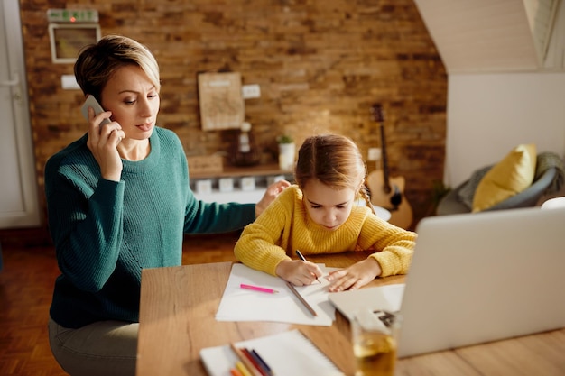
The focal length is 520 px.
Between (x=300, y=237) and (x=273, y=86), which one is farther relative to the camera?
(x=273, y=86)

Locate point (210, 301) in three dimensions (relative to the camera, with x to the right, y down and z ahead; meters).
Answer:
(-0.15, 0.23, 1.06)

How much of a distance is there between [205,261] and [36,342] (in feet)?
4.46

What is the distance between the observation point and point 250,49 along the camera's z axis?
163 inches

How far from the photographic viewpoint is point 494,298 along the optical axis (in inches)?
33.5

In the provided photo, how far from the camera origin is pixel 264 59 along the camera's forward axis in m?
4.18

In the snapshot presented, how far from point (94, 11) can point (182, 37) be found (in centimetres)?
66

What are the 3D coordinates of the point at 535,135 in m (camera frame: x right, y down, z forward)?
(1.74, -0.36, 3.56)

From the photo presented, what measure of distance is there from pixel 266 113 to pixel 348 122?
2.32 ft

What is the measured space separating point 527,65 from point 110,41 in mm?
3143

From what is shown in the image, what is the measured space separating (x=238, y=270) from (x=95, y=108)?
0.56 metres

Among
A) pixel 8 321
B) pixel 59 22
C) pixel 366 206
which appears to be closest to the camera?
pixel 366 206

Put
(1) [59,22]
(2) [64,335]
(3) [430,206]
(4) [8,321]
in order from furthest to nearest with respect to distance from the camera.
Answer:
(3) [430,206] > (1) [59,22] > (4) [8,321] > (2) [64,335]

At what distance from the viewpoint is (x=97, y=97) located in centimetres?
137

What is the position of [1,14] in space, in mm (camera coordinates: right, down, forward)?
(-2057, -1268, 3799)

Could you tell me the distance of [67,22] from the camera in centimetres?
382

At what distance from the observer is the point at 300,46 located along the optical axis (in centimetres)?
421

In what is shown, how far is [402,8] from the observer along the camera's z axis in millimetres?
4289

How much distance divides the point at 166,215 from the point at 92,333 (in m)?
0.36

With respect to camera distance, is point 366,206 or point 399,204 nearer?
point 366,206

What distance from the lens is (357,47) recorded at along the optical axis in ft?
14.1

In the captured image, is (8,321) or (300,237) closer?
(300,237)

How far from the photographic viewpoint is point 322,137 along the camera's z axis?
4.59ft
